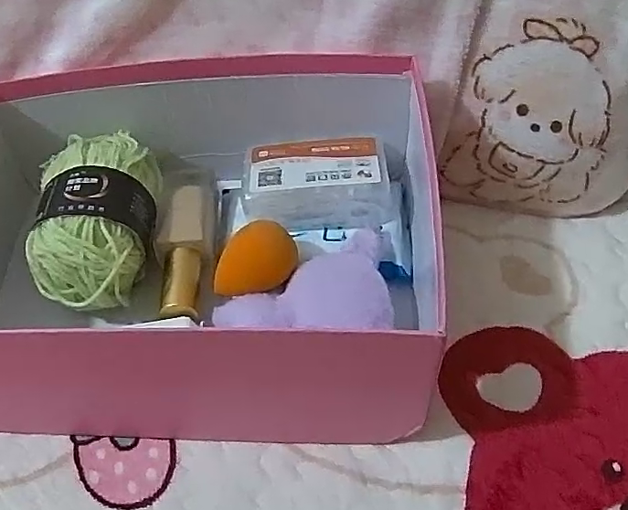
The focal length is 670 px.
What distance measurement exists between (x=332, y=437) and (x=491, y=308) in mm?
130

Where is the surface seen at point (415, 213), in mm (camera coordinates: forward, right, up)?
(403, 59, 26)

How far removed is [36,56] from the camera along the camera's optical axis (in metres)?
0.443

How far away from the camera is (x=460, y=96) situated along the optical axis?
42.3cm

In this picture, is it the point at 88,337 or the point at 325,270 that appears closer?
the point at 88,337

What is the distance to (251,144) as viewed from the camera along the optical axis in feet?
1.490

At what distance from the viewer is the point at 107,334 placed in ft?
0.914

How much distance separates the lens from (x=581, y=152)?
1.375ft

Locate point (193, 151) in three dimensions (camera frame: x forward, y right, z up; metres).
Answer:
(0.460, -0.080, 0.072)

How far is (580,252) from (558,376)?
10.1 cm

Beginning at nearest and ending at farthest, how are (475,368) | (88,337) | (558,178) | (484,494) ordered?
(88,337) < (484,494) < (475,368) < (558,178)

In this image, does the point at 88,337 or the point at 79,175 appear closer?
the point at 88,337

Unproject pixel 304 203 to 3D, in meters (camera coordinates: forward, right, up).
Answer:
(0.414, -0.005, 0.031)

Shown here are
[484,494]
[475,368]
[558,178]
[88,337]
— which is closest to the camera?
[88,337]

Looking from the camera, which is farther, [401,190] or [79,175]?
[401,190]

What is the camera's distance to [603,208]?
453 millimetres

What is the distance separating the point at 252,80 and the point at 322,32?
0.057 meters

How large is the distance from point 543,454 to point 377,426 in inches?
3.66

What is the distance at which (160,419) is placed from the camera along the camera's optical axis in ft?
1.120

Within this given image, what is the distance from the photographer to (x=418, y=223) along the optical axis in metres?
0.398

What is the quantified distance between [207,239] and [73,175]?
0.298 ft

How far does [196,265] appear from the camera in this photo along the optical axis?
0.407 metres

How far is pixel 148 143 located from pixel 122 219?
0.287 feet
